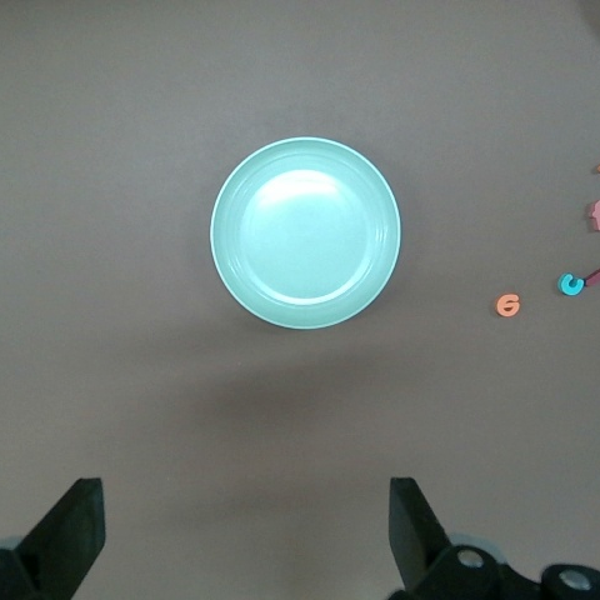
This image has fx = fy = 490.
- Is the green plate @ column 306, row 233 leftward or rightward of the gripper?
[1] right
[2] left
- 1
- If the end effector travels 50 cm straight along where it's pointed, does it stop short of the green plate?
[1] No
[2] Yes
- 1
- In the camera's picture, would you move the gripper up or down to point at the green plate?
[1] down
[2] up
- 2
